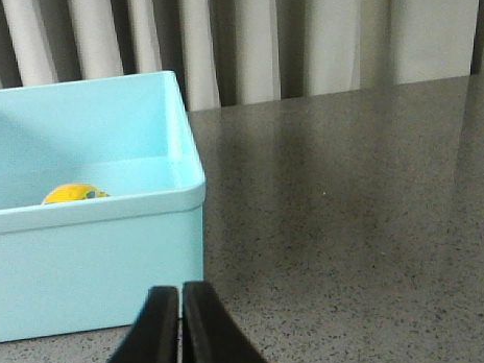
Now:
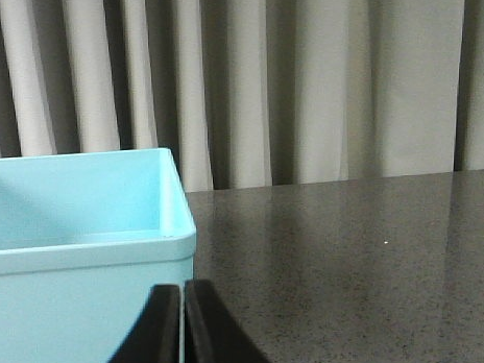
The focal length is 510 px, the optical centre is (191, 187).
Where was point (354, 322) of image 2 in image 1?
[363, 252]
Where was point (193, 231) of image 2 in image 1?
[202, 180]
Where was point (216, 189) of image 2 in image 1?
[223, 106]
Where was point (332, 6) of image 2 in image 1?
out of view
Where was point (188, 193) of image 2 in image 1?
[194, 113]
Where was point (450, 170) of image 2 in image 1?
[466, 74]
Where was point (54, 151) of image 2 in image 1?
[55, 75]
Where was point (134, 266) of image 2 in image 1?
[142, 219]
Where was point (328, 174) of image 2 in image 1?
[339, 83]
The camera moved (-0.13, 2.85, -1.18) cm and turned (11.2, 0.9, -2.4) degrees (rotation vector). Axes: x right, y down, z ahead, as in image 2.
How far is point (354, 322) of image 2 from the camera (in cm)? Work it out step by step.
Match in image 1: (363, 252)
Lens distortion: small
With the camera's turn undone = (363, 252) rotated by (-11.2, -0.9, 2.4) degrees = (357, 364)
Disparity in y = 364 − 322 = 42 px
Pixels from centre = 364 − 187 = 177 px
Depth = (focal length × move down − pixels from centre × move ahead) ÷ disparity = (510 × 2.85 − 177 × (-1.18)) ÷ 42 = (1453.5 − (-208.86)) ÷ 42 = 1662.36 ÷ 42 = 39.6 cm
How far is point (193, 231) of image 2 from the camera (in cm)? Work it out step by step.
Match in image 1: (202, 180)
Lens distortion: small
With the camera's turn undone = (202, 180) rotated by (-11.2, -0.9, 2.4) degrees = (192, 281)
Disparity in y = 281 − 231 = 50 px
Pixels from centre = 281 − 187 = 94 px
Depth = (focal length × move down − pixels from centre × move ahead) ÷ disparity = (510 × 2.85 − 94 × (-1.18)) ÷ 50 = (1453.5 − (-110.92)) ÷ 50 = 1564.42 ÷ 50 = 31.3 cm
